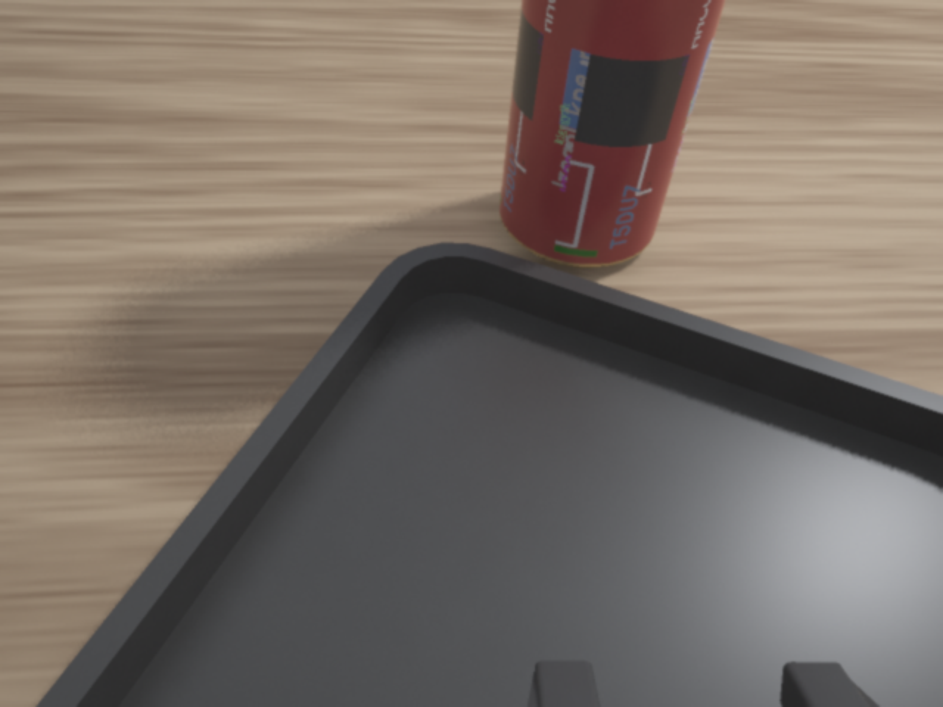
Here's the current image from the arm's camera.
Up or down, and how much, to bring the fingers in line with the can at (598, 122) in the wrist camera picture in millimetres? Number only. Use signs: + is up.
85
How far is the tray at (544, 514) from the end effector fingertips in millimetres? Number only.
72
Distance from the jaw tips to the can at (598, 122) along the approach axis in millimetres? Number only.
116
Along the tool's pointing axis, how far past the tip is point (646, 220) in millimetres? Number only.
142
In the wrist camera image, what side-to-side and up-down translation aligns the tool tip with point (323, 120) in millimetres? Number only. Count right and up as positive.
[-94, 92]
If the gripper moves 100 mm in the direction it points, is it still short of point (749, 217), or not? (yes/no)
Yes.
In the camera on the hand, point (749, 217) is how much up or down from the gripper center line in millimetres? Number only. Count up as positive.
57
